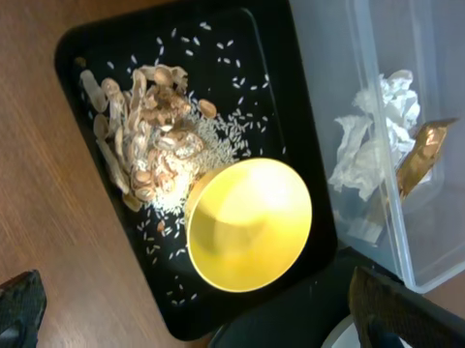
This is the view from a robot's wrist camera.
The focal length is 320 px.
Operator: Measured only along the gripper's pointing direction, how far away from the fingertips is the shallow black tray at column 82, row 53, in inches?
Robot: 7.3 in.
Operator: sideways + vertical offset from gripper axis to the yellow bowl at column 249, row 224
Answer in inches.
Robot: 1.9 in right, 4.3 in down.
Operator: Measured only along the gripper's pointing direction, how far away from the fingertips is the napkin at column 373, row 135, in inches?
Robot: 6.1 in.
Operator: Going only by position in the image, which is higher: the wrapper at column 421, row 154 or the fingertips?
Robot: The wrapper at column 421, row 154.
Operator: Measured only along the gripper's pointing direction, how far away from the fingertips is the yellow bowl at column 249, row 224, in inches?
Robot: 7.4 in.
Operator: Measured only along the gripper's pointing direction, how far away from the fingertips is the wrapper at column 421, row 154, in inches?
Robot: 9.3 in.
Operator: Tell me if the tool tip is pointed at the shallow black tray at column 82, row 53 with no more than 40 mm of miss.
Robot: No.
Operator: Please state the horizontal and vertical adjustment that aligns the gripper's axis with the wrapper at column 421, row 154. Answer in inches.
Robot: 9.3 in right, 2.1 in down.
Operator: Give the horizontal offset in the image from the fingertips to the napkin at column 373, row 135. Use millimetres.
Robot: 132 mm right.
